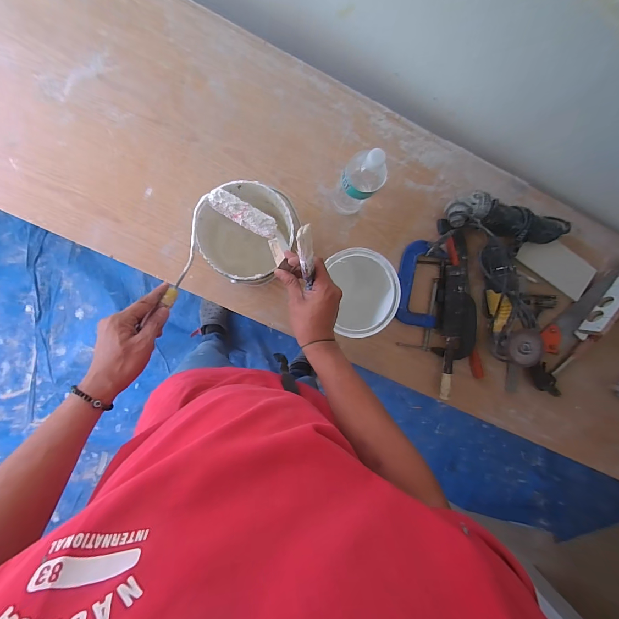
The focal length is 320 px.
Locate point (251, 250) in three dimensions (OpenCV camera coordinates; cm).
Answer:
(-13.3, -13.6, 74.6)

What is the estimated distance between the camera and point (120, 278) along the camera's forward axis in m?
1.315

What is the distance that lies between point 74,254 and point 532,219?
1571 millimetres

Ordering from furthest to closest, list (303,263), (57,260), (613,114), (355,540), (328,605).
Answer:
1. (57,260)
2. (613,114)
3. (303,263)
4. (355,540)
5. (328,605)

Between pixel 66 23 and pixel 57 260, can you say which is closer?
pixel 66 23

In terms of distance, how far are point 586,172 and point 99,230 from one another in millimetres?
1345

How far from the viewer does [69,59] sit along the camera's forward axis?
0.707 meters

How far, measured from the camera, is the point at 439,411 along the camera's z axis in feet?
4.968

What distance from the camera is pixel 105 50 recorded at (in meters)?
0.709

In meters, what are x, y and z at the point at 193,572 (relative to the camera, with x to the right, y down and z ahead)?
(-0.068, 0.154, 0.190)

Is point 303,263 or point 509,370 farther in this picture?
point 509,370

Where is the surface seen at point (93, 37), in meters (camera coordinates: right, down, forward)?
(-0.468, -0.591, 0.703)

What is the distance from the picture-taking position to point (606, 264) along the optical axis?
845 mm

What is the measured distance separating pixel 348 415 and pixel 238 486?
8.27 inches

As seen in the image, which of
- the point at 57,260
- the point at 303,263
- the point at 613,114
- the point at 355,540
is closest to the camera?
the point at 355,540

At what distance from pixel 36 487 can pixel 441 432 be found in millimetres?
1521

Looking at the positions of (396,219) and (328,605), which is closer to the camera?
(328,605)

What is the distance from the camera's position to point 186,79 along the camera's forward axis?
74.5 cm

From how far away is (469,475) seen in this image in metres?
1.570

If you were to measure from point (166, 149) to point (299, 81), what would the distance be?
351 mm

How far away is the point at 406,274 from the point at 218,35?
70.6cm

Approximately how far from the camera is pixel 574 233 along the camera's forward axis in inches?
34.43

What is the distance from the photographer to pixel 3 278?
128.6cm
